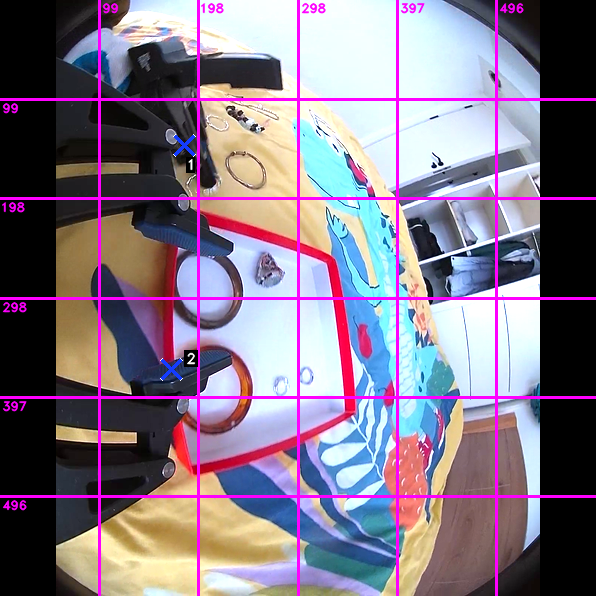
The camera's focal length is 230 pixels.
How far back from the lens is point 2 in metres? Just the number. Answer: 0.078
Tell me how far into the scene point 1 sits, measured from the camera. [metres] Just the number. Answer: 0.130
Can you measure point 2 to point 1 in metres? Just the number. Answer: 0.156
